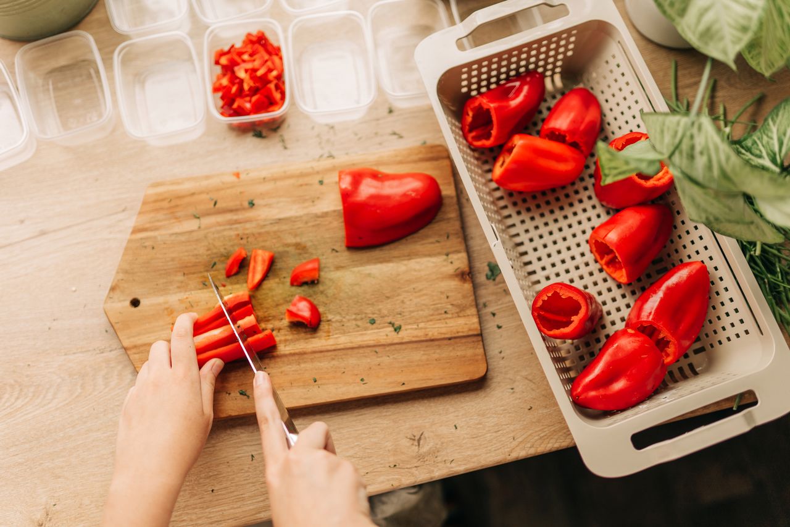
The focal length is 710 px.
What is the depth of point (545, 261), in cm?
70.2
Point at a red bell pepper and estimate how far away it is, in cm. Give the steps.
Pixel: (386, 205)
Opposite edges: (343, 210), (440, 198)
Size in the image = sqrt((440 - 343)^2 + (210 - 198)^2) = 98 px
Actual size: about 9.6 cm
Distance from the camera = focal length * actual size / size in the image = 710 * 9.6 / 98 = 69.6 cm
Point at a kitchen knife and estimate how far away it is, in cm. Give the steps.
Pixel: (257, 366)
Opposite edges: (208, 273), (295, 441)
Size in the image = sqrt((295 - 208)^2 + (441 - 273)^2) = 189 px
Actual size: about 17.0 cm
Distance from the camera = focal length * actual size / size in the image = 710 * 17.0 / 189 = 63.9 cm
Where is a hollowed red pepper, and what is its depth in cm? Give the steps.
Pixel: (673, 309)
Opposite edges: (656, 345), (698, 262)
Size in the image = sqrt((698 - 656)^2 + (345 - 262)^2) = 93 px
Actual size: about 8.2 cm
Distance from the camera = focal length * actual size / size in the image = 710 * 8.2 / 93 = 62.6 cm
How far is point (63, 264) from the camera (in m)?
0.731
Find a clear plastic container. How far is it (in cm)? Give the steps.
Pixel: (65, 89)
Opposite edges: (47, 38), (82, 143)
Size in the image = sqrt((82 - 47)^2 + (143 - 38)^2) = 111 px
Actual size: about 12.0 cm
Distance from the camera = focal length * actual size / size in the image = 710 * 12.0 / 111 = 76.8 cm
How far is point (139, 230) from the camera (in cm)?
71.6
